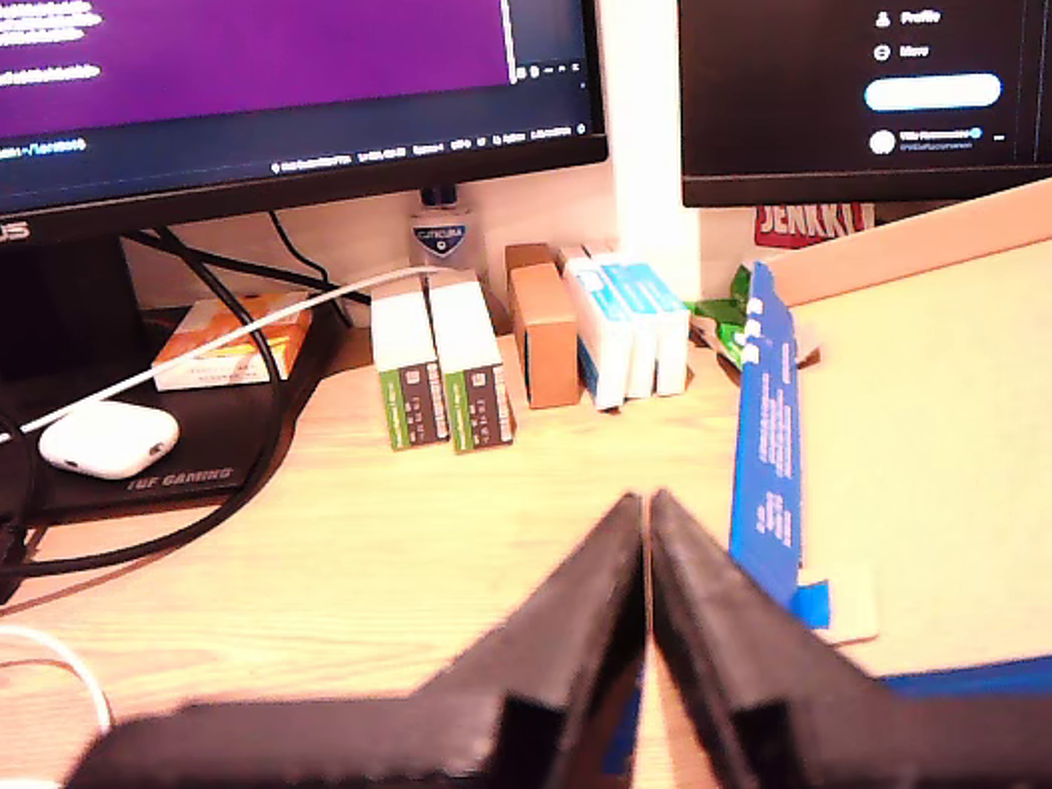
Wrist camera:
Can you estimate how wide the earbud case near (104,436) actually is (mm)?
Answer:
Looks like 61 mm.
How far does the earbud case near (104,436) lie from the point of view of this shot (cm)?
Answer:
Close to 45.1 cm.
